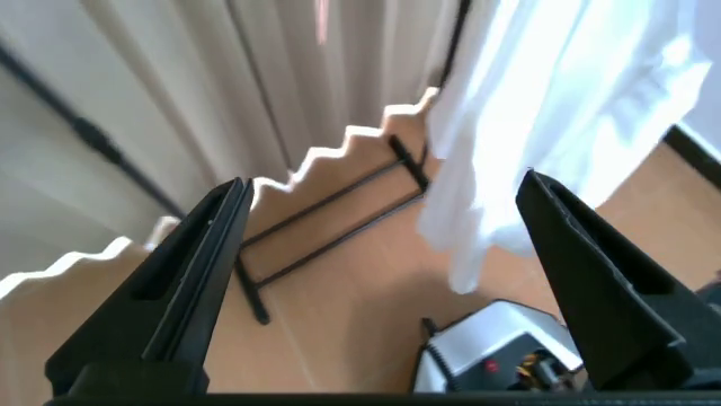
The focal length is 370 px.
What's the range from the camera to point (278,31), in cm?

94.6

Is point (97,273) or is point (63,197) the farther one from the camera?

point (97,273)

How far away from the viewer does point (56,267) sit, in cm?

132.0

What distance is point (79,222) from the camera at, in cm?

113.8

camera to point (337,141) distance pls
(in cm)

146.4

How far off is point (261,129) from whoever took this picture, in cm?

112.6

